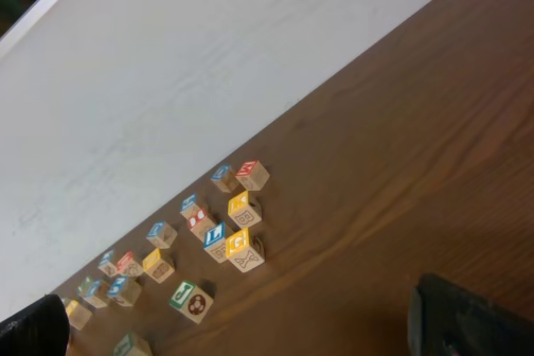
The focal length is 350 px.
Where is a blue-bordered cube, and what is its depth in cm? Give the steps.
Location: (221, 232)
Endpoints: (213, 257), (222, 222)
Size in the image = sqrt((222 - 213)^2 + (257 - 222)^2) = 36 px
True size: about 4.2 cm
Distance = focal length * true size / size in the image = 350 * 4.2 / 36 = 40.8 cm
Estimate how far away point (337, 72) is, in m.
0.57
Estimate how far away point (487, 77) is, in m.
0.34
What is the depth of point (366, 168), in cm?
36.2
